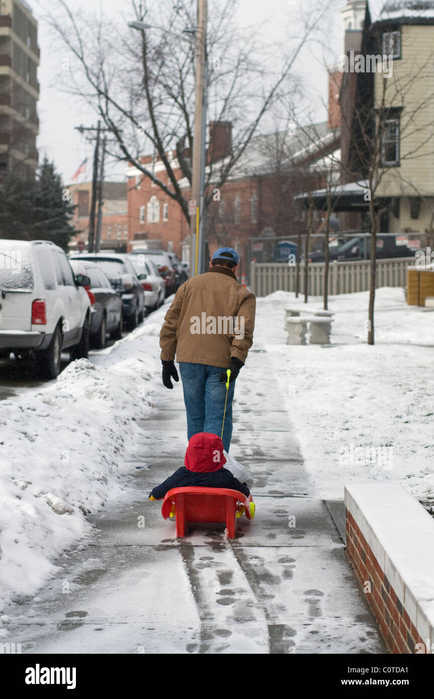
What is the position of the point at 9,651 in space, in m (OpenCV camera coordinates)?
(-0.89, 1.30, 3.64)

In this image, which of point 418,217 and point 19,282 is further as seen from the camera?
point 418,217

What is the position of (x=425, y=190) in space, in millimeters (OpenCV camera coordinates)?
(7892, -6014, 32219)

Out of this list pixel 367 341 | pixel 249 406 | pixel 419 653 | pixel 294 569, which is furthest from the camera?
pixel 367 341

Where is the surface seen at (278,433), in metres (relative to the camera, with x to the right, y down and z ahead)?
(0.61, 0.84, 8.44)

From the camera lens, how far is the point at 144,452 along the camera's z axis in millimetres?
7652

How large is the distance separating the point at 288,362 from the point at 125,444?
231 inches

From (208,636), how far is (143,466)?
340 centimetres

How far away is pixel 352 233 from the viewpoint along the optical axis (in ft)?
99.9

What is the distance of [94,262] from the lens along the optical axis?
63.2 feet

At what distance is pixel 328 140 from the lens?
51875mm

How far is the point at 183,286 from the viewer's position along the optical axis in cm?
620

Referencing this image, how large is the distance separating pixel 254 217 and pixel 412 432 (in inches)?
2168

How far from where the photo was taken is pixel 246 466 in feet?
23.5

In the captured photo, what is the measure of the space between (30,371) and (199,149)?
7919mm

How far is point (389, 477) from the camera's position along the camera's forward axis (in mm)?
6762

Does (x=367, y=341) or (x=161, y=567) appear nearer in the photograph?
(x=161, y=567)

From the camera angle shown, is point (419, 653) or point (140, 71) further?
point (140, 71)

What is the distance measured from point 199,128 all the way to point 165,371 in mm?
13385

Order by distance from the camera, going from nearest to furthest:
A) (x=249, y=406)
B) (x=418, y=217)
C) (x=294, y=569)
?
1. (x=294, y=569)
2. (x=249, y=406)
3. (x=418, y=217)

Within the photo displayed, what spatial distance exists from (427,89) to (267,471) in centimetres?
2732

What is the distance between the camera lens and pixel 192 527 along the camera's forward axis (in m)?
5.61

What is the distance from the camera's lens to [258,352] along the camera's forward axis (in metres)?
14.6
